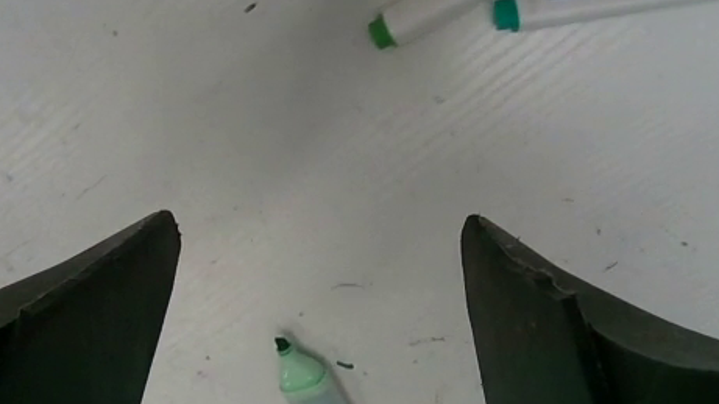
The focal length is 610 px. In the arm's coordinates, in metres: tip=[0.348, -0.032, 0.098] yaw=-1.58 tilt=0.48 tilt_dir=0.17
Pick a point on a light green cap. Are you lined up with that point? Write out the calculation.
Light green cap: at (303, 372)
Going straight down, the gripper lands at: (348, 114)
Error right in the image ≈ -0.018 m
Error up in the image ≈ -0.120 m
Image right, in the arm's axes = (cos(yaw), sin(yaw)) = (cos(-1.58), sin(-1.58)) = (-0.009, -1.000)
Image up, in the arm's axes = (-sin(yaw), cos(yaw)) = (1.000, -0.009)
Move = error right * image right + error up * image up = -0.018 * (-0.009, -1.000) + (-0.120) * (1.000, -0.009) = (-0.120, 0.019) m
Goal = tip + move = (0.348, -0.032) + (-0.120, 0.019) = (0.228, -0.013) m
Distance to move = sqrt((-0.120)^2 + 0.019^2) = 0.121 m
Lined up (within 0.02 m)? 0.121 >= 0.02, so no
